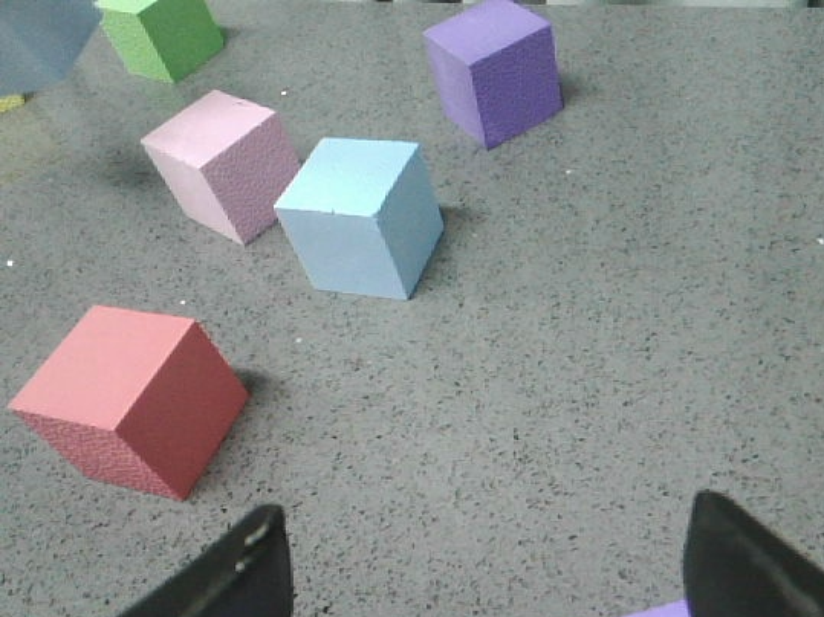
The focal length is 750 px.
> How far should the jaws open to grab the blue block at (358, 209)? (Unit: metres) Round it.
Approx. 0.09 m
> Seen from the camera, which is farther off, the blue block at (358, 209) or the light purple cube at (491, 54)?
The light purple cube
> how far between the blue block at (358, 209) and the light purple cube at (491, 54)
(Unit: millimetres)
Approx. 146 mm
